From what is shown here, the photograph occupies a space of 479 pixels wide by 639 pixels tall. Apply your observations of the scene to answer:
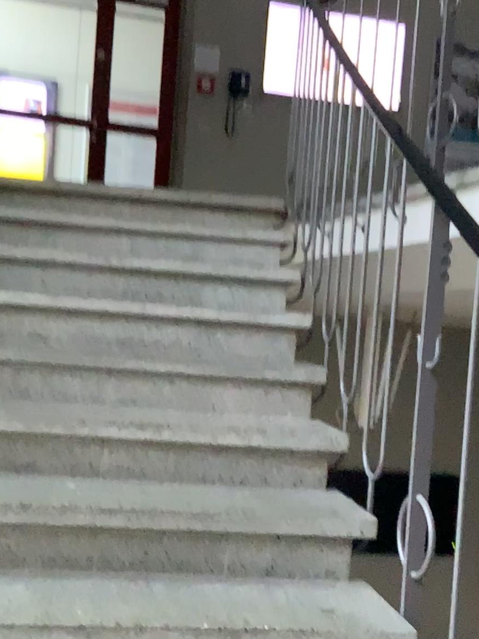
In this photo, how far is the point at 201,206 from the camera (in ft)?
12.7

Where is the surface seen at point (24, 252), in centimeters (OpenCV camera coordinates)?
(-79, -25, 323)

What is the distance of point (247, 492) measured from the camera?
2197 millimetres

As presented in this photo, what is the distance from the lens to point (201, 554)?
2.03 m

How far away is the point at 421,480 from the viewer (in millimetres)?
1887

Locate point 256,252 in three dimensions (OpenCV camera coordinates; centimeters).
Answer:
(6, -27, 354)

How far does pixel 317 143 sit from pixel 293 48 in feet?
2.08

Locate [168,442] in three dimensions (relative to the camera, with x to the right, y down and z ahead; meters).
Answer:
(-0.19, 0.33, 2.33)

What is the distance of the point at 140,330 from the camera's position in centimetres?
285

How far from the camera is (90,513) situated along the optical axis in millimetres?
1991

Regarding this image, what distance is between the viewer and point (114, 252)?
11.2 ft

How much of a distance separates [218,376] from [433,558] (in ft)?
3.18

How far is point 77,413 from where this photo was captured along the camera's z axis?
240 centimetres

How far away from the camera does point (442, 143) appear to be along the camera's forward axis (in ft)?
10.0
